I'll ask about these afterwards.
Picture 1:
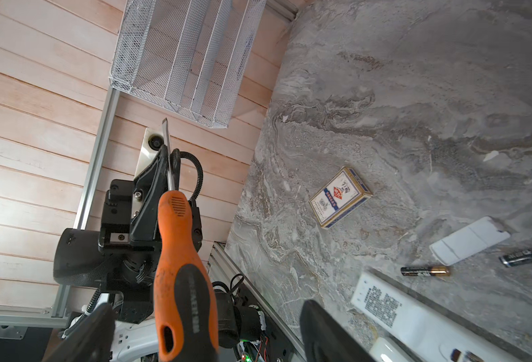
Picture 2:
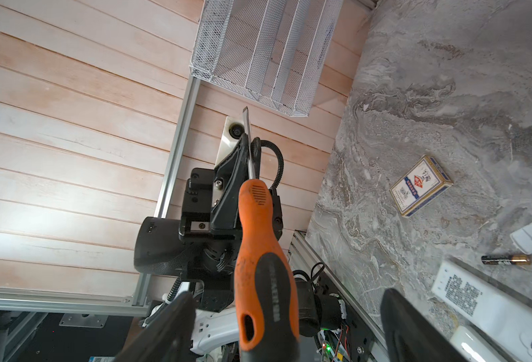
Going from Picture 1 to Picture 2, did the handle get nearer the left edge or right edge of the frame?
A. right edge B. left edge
A
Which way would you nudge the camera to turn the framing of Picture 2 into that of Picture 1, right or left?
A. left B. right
B
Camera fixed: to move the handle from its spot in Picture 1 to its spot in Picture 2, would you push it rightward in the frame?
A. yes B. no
A
